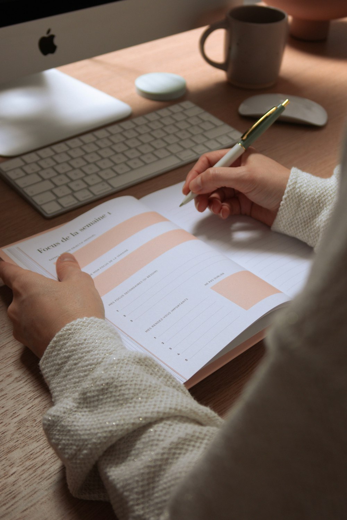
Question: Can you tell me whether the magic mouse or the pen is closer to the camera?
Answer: the pen

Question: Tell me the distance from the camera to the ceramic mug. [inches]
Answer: 34.0 inches

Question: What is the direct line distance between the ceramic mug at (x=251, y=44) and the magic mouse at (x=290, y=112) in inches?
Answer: 4.3 inches

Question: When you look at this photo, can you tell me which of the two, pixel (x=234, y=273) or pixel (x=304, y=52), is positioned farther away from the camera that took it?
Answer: pixel (x=304, y=52)

